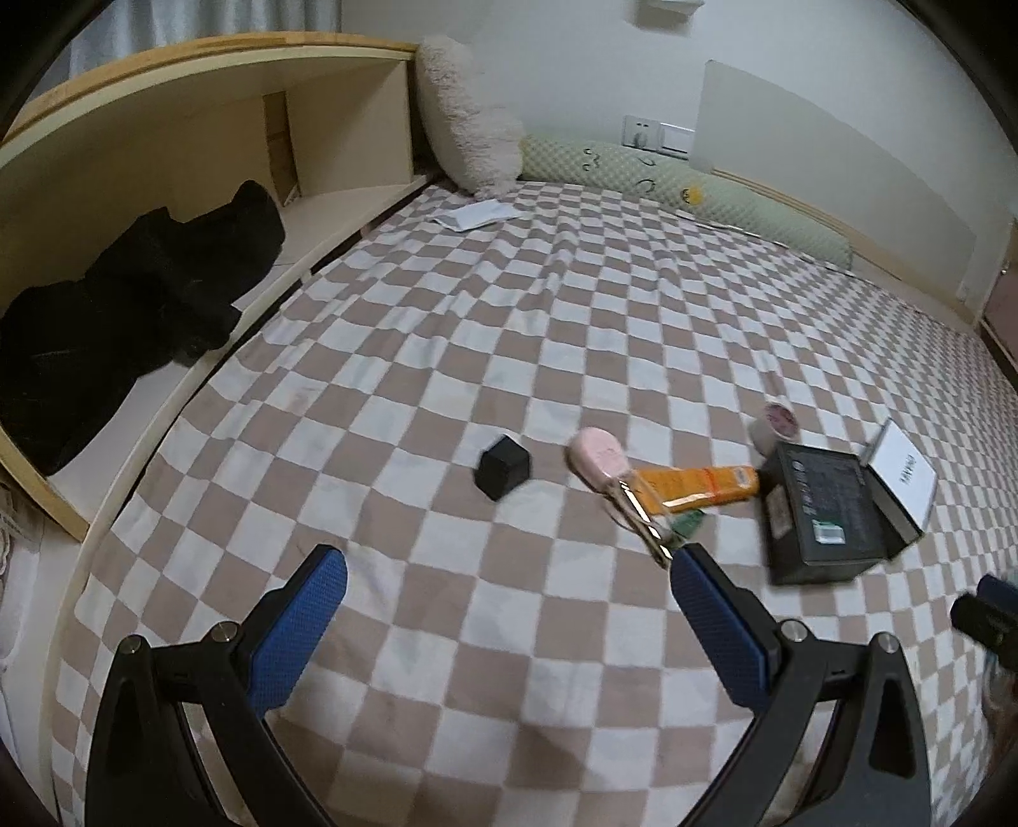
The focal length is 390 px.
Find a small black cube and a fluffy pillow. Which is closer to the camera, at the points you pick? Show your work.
Small black cube: at (503, 466), depth ≈ 23.6 cm
Fluffy pillow: at (465, 121), depth ≈ 48.9 cm
Compare the depths: 23.6 < 48.9
Closer to the camera: small black cube
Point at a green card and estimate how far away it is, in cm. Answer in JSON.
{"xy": [688, 525], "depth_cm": 23.9}
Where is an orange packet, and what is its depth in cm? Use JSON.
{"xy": [700, 487], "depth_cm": 25.6}
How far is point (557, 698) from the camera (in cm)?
16.9
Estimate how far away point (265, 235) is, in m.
0.32
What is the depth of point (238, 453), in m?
0.23
